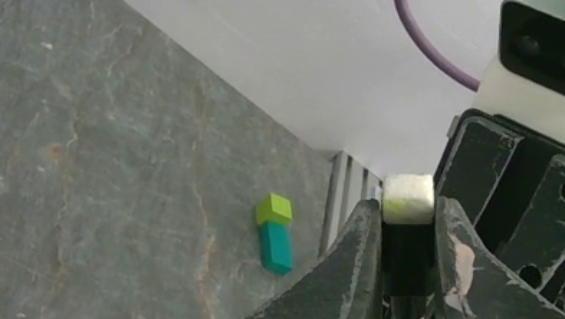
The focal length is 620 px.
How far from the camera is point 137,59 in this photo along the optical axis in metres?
0.681

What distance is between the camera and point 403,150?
82.5 cm

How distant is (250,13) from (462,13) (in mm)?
250

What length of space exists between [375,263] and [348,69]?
688 millimetres

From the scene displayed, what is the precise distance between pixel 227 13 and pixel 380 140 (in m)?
0.250

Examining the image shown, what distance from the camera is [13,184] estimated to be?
49.3 centimetres

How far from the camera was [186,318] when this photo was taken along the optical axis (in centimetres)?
51.4

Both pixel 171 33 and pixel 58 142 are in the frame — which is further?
pixel 171 33

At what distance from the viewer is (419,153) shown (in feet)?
2.701

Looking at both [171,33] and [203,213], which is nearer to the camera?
[203,213]

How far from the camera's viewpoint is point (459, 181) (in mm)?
213

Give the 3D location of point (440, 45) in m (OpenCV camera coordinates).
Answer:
(0.192, -0.139, 0.734)

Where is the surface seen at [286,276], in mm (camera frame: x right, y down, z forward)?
(7, 113, 618)

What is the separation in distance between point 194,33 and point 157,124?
0.171 m

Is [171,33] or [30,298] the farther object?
[171,33]

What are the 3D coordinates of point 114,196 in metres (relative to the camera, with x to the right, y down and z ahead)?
(-0.131, 0.029, 0.544)

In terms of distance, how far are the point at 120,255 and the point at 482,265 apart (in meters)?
0.447

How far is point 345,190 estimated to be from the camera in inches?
30.83

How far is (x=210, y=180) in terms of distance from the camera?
2.089 feet

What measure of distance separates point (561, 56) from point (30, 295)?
375 mm

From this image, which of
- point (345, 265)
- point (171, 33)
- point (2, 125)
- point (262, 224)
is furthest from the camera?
point (171, 33)

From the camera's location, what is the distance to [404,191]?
129mm

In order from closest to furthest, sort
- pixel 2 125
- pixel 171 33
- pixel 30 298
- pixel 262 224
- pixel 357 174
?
pixel 30 298
pixel 2 125
pixel 262 224
pixel 171 33
pixel 357 174
